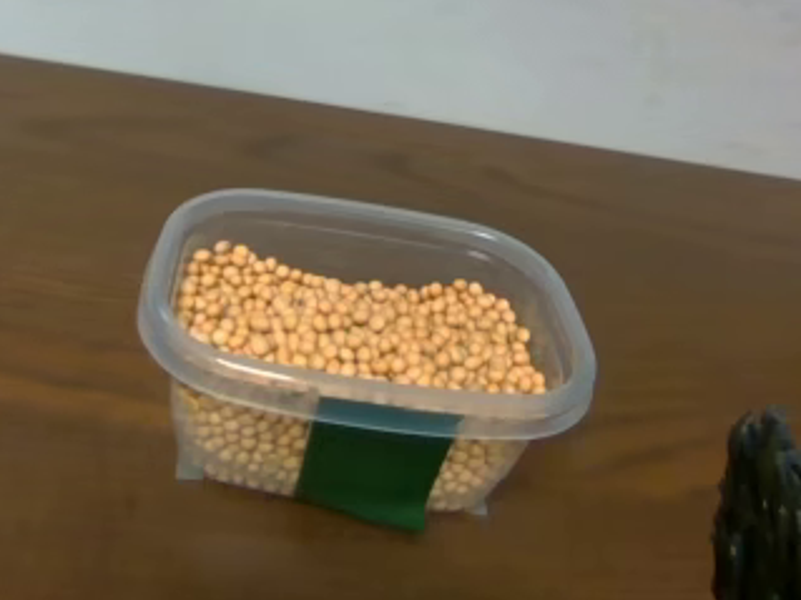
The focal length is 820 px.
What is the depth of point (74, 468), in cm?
29.8
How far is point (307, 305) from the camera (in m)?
0.32
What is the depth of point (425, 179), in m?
0.54
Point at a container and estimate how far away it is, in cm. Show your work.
Location: (244, 397)
Edges: (139, 317), (589, 399)
Size in pixels = √((589 - 139)² + (399 - 317)²) = 457 px
True size ≈ 15.0 cm
Distance = focal length · true size / size in pixels = 820 · 15.0 / 457 = 26.9 cm
